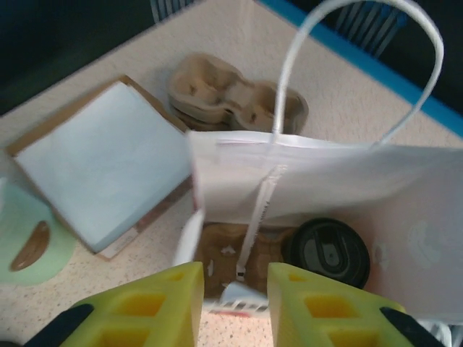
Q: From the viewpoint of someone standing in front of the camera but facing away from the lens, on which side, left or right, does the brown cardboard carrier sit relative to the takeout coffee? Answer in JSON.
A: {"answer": "left"}
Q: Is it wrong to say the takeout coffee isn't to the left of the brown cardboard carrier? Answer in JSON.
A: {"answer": "no"}
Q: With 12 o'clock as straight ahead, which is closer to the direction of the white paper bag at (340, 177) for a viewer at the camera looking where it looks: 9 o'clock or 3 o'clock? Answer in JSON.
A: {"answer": "3 o'clock"}
